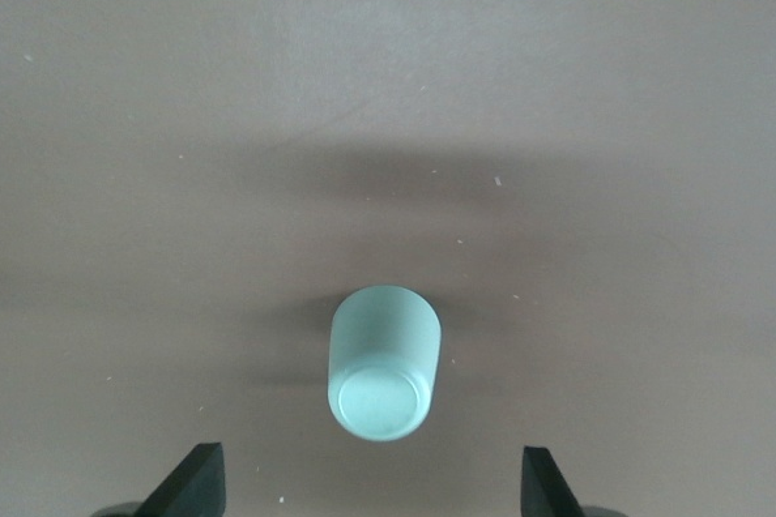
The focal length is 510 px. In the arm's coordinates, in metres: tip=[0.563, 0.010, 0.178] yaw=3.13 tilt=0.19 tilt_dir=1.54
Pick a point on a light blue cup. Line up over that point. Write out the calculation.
Light blue cup: pixel (387, 328)
Spot straight below the gripper: (393, 281)
Offset right in the picture ~ -0.002 m
Offset up in the picture ~ -0.012 m
Picture right, in the arm's axes = (cos(yaw), sin(yaw)) = (cos(3.13), sin(3.13)) = (-1.000, 0.012)
Picture up, in the arm's axes = (-sin(yaw), cos(yaw)) = (-0.012, -1.000)
Move = offset right * picture right + offset up * picture up = -0.002 * (-1.000, 0.012) + (-0.012) * (-0.012, -1.000) = (0.002, 0.012) m
Goal = tip + move = (0.563, 0.010) + (0.002, 0.012) = (0.565, 0.022) m
Distance to move = sqrt(0.002**2 + 0.012**2) = 0.012 m
Lined up before the move (within 0.02 m)? 0.012 < 0.02, so yes
